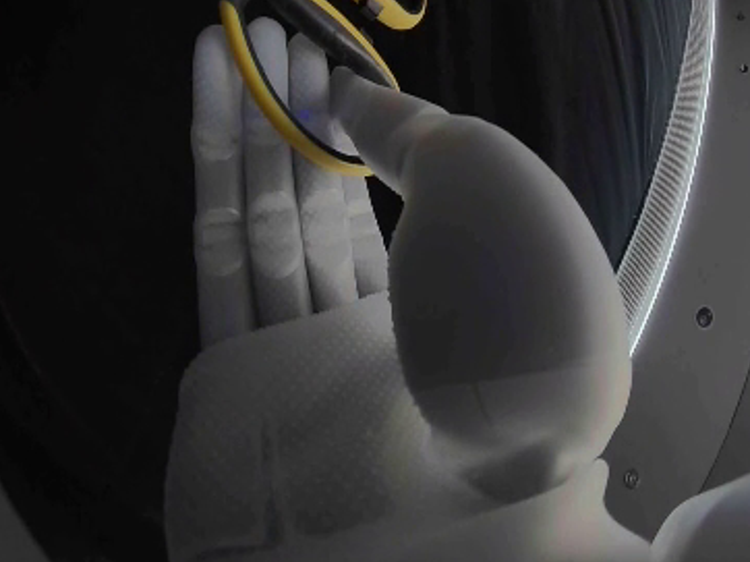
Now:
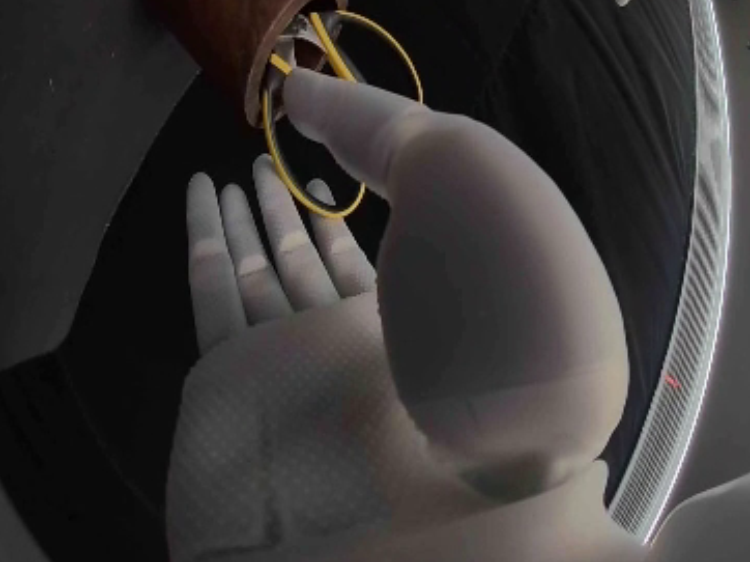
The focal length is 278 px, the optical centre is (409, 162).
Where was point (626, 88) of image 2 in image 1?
[615, 41]
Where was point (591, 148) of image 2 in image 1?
[567, 82]
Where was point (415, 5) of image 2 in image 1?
out of view
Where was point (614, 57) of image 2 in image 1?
[611, 4]
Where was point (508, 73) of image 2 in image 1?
out of view
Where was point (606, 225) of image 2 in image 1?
[565, 168]
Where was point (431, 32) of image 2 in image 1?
out of view
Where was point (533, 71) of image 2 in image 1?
out of view
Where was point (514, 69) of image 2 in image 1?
out of view
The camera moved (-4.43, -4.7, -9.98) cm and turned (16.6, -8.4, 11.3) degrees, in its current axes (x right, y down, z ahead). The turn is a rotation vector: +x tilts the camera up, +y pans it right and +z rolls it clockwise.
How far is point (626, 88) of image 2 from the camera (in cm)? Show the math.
Same point in image 1: (615, 41)
Lens distortion: too large to triangulate
Depth by eye ≈ 98.9 cm
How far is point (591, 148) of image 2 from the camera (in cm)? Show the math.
Same point in image 1: (567, 82)
Lens distortion: too large to triangulate
Depth by eye ≈ 84.9 cm
